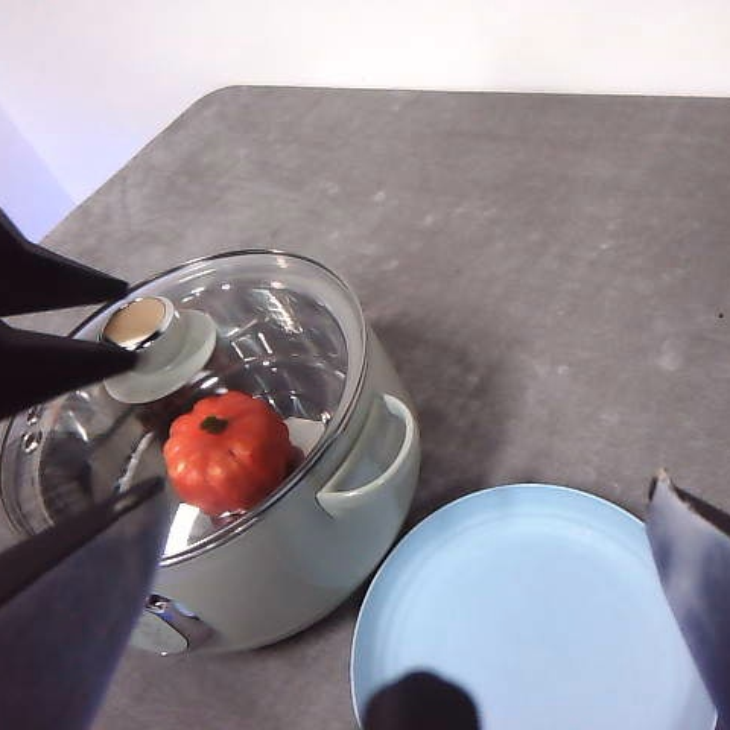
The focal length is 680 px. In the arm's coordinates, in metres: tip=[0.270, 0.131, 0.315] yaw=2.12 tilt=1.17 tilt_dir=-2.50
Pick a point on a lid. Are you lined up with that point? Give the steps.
Lid: pixel (282, 342)
Where the gripper would land, going straight down: below the image
Error right in the image ≈ -0.143 m
Error up in the image ≈ 0.293 m
Image right, in the arm's axes = (cos(yaw), sin(yaw)) = (cos(2.12), sin(2.12)) = (-0.522, 0.853)
Image up, in the arm's axes = (-sin(yaw), cos(yaw)) = (-0.853, -0.522)
Move = error right · image right + error up · image up = -0.143 · (-0.522, 0.853) + 0.293 · (-0.853, -0.522) = (-0.175, -0.275) m
Goal = tip + move = (0.270, 0.131) + (-0.175, -0.275) = (0.095, -0.144) m
Distance to move = √((-0.175)² + (-0.275)²) = 0.326 m
Lined up (within 0.02 m)? 0.326 ≥ 0.02, so no
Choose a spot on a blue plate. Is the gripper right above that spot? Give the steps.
Blue plate: pixel (522, 593)
Where the gripper would land, going straight down: below the image
Error right in the image ≈ 0.008 m
Error up in the image ≈ 0.122 m
Image right, in the arm's axes = (cos(yaw), sin(yaw)) = (cos(2.12), sin(2.12)) = (-0.522, 0.853)
Image up, in the arm's axes = (-sin(yaw), cos(yaw)) = (-0.853, -0.522)
Move = error right · image right + error up · image up = 0.008 · (-0.522, 0.853) + 0.122 · (-0.853, -0.522) = (-0.108, -0.057) m
Goal = tip + move = (0.270, 0.131) + (-0.108, -0.057) = (0.162, 0.074) m
Distance to move = √((-0.108)² + (-0.057)²) = 0.122 m
Lined up (within 0.02 m)? 0.122 ≥ 0.02, so no
